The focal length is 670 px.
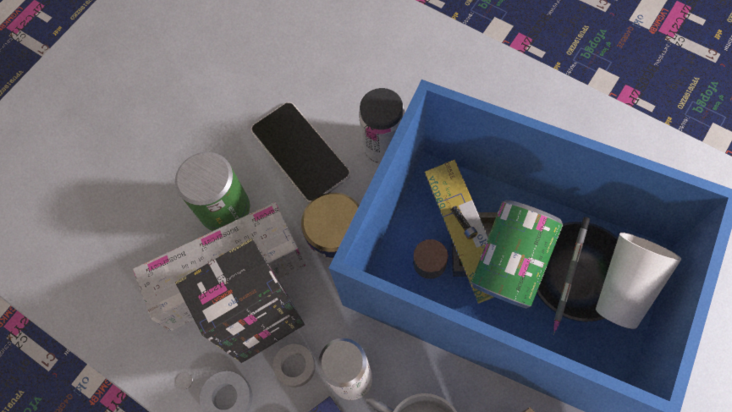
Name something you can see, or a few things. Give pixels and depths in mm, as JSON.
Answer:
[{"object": "pen", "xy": [570, 272], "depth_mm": 814}, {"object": "can", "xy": [211, 189], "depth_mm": 843}, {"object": "cup", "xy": [635, 279], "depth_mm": 747}]

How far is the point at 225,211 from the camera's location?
0.879 meters

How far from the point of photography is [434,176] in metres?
0.882

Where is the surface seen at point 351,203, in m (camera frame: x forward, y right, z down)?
(0.907, -0.019, -0.003)

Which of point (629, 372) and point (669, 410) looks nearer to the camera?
point (669, 410)

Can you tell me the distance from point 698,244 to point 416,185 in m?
0.363

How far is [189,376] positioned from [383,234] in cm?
31.2

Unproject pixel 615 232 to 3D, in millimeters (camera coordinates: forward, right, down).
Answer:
(904, 335, 35)

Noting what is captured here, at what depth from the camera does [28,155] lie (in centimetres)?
100.4

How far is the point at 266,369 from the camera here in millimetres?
864

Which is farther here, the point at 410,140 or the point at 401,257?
the point at 401,257

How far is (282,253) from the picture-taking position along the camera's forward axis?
844 mm

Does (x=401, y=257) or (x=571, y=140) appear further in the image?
(x=401, y=257)

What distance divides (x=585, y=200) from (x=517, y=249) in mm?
184

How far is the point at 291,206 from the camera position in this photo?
948 millimetres

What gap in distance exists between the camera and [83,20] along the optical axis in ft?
3.585

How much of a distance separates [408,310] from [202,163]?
0.325 m

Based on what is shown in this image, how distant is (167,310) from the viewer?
82.5cm
